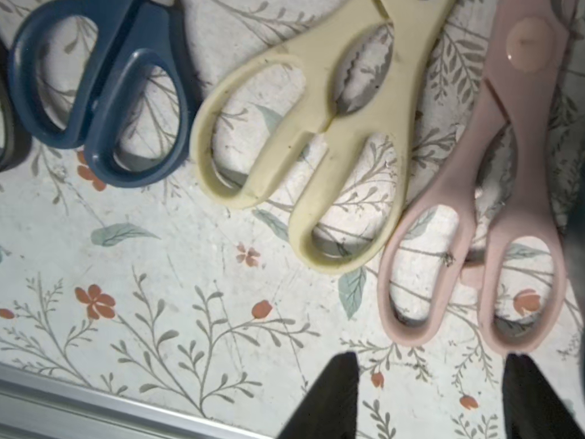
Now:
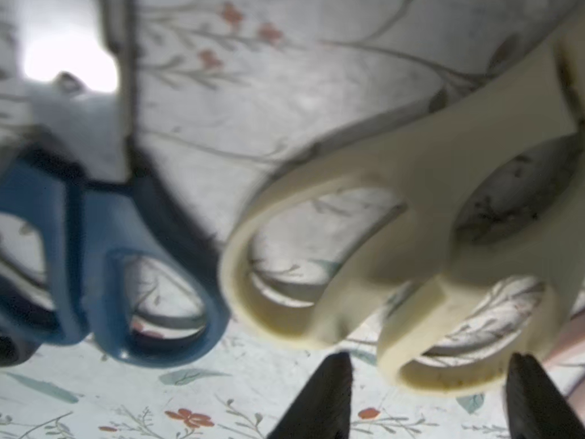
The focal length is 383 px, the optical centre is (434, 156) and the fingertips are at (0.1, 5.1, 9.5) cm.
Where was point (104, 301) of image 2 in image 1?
[110, 107]
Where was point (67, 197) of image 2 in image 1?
[131, 6]
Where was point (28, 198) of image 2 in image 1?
[108, 1]
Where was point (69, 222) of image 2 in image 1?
[122, 27]
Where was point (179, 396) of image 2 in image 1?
[99, 263]
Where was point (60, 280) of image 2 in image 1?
[92, 77]
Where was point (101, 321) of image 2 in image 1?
[99, 126]
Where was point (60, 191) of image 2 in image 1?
[131, 0]
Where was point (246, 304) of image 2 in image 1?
[201, 150]
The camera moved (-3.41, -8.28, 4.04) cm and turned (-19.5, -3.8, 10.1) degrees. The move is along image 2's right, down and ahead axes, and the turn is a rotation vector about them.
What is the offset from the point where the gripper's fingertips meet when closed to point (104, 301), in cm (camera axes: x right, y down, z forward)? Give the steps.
Same point in image 1: (110, 107)
Lens distortion: small
With the camera's turn undone = (110, 107) rotated by (19.5, 3.8, -10.1) degrees = (113, 31)
Disparity in y = 31 - 301 = -270 px
Pixels from centre = 31 - 156 = -125 px
Depth = (focal length * move down - pixels from centre * move ahead) / disparity = (383 * (-8.28) - (-125) * 4.04) / (-270) = (-3171.24 - (-505)) / (-270) = -2666.24 / (-270) = 9.9 cm
Right of the camera ≈ -8.5 cm
Down from the camera ≈ 3.5 cm
From the fingertips = (right, down, depth) - fingertips = (-8.5, 3.5, 9.9) - (0.1, 5.1, 9.5) = (-8.6, -1.6, 0.4) cm
Between the fingers? no
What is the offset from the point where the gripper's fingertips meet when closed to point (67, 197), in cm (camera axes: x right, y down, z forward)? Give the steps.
Same point in image 1: (131, 6)
Lens distortion: small
With the camera's turn undone = (131, 6) rotated by (19.5, 3.8, -10.1) degrees = (83, -92)
Disparity in y = -92 - 197 = -289 px
Pixels from centre = -92 - 156 = -248 px
Depth = (focal length * move down - pixels from centre * move ahead) / disparity = (383 * (-8.28) - (-248) * 4.04) / (-289) = (-3171.24 - (-1001.92)) / (-289) = -2169.32 / (-289) = 7.5 cm
Right of the camera = (x - centre x) * depth / focal length = (67 - 434) * 7.5 / 383 = -7.2 cm
Down from the camera = (y - centre y) * depth / focal length = (197 - 156) * 7.5 / 383 = 0.8 cm
From the fingertips = (right, down, depth) - fingertips = (-7.2, 0.8, 7.5) - (0.1, 5.1, 9.5) = (-7.3, -4.3, -2.0) cm
Between the fingers? no
